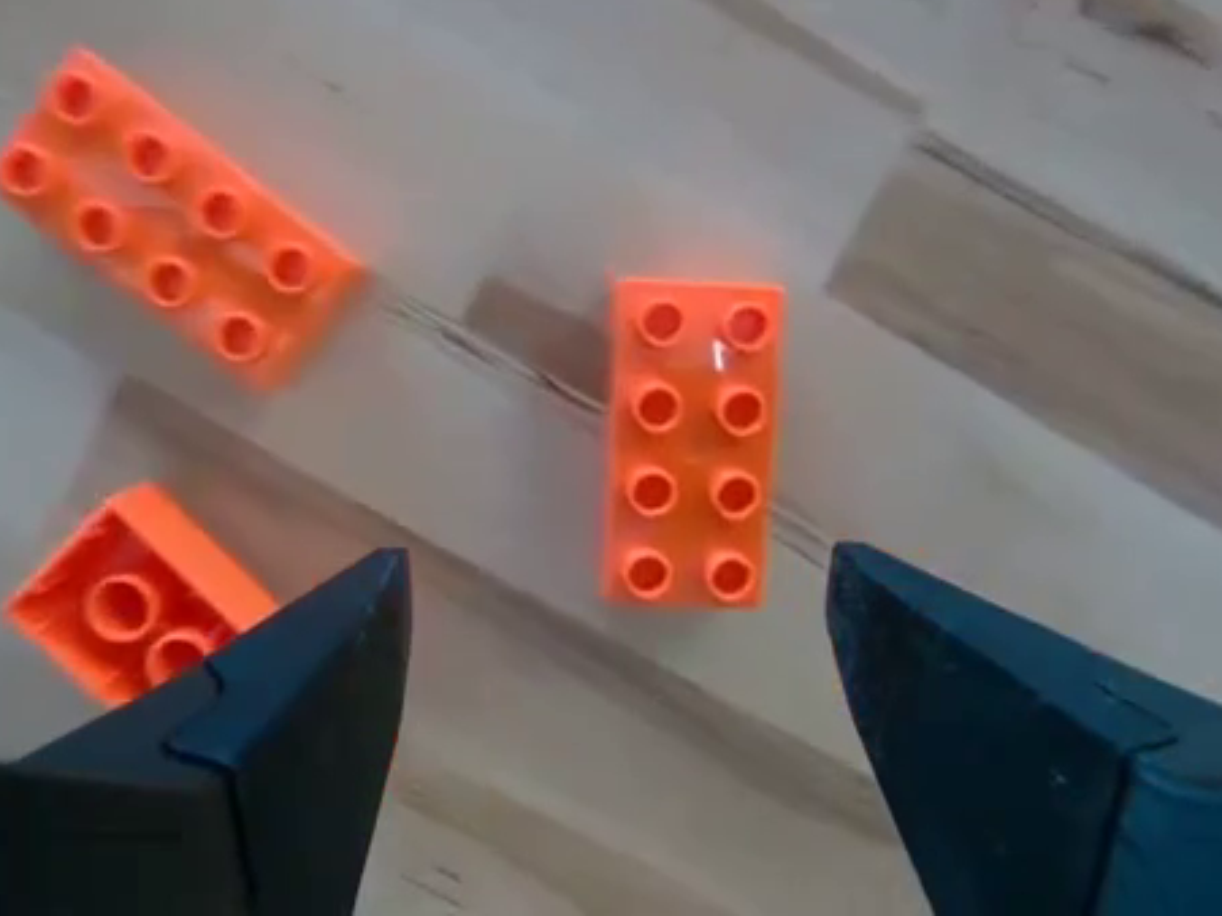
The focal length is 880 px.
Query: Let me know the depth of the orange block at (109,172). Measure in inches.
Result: 6.2 inches
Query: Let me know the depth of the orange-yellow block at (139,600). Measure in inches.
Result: 6.7 inches
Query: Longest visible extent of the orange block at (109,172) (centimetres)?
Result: 6.4 centimetres
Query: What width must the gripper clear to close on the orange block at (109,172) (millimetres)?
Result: 30 millimetres
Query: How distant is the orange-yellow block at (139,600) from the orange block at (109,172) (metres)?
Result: 0.081 metres
